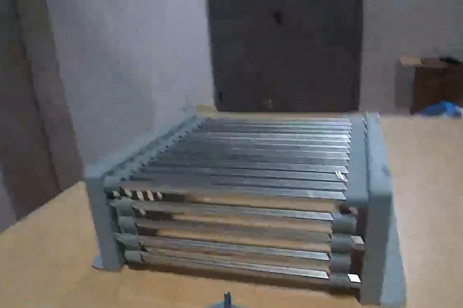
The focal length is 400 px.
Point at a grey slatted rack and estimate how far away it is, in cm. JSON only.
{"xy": [266, 198], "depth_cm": 27.3}
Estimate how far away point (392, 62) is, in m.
3.737
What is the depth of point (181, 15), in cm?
348.7
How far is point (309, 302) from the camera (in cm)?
28.9
